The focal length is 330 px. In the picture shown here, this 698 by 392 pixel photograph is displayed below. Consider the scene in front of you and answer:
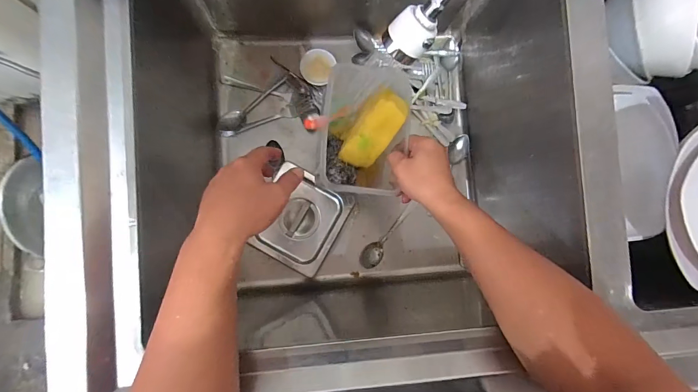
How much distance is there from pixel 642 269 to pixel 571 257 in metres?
0.151

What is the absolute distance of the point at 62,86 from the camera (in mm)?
327

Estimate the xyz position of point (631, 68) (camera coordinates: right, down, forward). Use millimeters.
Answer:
(409, -185, 481)

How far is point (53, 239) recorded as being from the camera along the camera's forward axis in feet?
1.046

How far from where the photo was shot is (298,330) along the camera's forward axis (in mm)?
661

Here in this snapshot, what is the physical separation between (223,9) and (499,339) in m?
0.696

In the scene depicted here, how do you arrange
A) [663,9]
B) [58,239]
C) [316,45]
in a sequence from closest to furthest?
[58,239], [663,9], [316,45]

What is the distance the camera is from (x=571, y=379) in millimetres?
303

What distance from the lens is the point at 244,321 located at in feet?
2.130

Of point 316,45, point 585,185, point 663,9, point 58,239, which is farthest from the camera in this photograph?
point 316,45

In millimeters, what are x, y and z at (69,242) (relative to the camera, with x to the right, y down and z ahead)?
(-271, 46, 324)

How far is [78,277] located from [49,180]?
98 mm

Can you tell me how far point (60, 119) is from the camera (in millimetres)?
330

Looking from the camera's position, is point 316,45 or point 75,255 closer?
point 75,255

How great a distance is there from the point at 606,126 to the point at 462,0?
1.154 ft

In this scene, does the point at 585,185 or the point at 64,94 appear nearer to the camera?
the point at 64,94

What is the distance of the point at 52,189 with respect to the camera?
0.320m

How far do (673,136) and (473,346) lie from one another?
0.425 metres

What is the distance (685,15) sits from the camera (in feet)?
1.364

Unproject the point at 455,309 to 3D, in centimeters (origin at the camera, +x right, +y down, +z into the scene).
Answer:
(21.0, 22.3, 65.5)

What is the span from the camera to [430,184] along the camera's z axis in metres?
0.411

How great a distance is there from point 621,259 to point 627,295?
0.043 m

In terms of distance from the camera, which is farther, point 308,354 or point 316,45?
point 316,45
